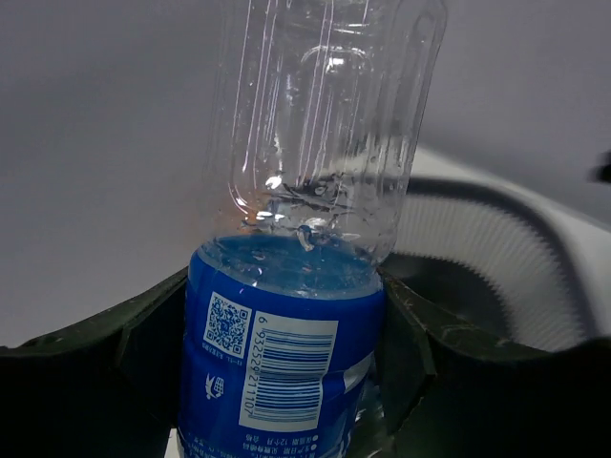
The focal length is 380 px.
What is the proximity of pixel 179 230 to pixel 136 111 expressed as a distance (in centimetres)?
19.7

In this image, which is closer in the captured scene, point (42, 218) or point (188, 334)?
point (188, 334)

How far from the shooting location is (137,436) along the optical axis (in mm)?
89

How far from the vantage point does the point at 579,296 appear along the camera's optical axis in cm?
26.6

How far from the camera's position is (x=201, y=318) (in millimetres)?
100

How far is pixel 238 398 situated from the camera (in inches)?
3.74

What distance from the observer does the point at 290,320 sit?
0.091m

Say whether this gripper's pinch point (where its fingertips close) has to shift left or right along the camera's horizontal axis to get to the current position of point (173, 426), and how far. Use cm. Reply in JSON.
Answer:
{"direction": "left", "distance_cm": 3.3}

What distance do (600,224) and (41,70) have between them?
2.756ft

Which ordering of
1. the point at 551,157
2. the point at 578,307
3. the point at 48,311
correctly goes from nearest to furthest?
the point at 578,307 → the point at 48,311 → the point at 551,157

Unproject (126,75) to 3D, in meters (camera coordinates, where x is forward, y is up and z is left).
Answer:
(0.408, 0.172, 0.188)

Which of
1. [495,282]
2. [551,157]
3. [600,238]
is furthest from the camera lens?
[551,157]

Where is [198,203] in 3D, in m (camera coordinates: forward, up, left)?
(0.576, 0.044, 0.154)

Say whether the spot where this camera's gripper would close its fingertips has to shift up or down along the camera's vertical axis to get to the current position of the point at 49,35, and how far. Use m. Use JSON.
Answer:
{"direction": "up", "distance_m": 0.199}

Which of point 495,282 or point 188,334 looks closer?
point 188,334

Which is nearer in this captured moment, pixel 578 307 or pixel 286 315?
pixel 286 315

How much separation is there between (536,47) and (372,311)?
686mm

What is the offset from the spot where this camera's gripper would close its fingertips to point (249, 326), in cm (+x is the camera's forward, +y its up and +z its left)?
(-5.7, -0.6, 0.7)

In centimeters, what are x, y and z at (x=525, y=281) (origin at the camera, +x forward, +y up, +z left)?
(31.5, -4.1, -19.3)

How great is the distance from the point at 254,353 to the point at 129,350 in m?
0.029

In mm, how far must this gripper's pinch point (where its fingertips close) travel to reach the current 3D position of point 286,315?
58

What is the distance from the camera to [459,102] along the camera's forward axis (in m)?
0.744

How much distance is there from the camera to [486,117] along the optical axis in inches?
28.51

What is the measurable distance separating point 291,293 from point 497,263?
30.6 cm

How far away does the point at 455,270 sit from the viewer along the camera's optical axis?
37.9 cm

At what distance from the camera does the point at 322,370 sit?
0.317 feet
